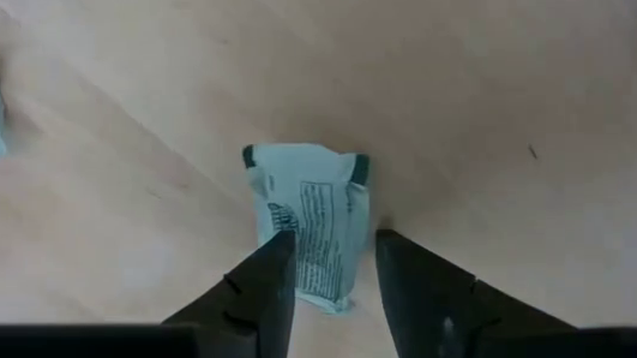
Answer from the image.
How far is the Stevia packet seen at (311, 233) from where the picture was taken? Roughly is fine.
Answer:
Roughly 0.10 metres.
Which one is deeper in the image, the surface at (211, 208) or the surface at (354, 13)?
Answer:
The surface at (211, 208).
How far do you reckon the Stevia packet seen at (311, 233) is from the surface at (354, 13)? Roughly is fine.
Answer:
Roughly 0.05 metres.
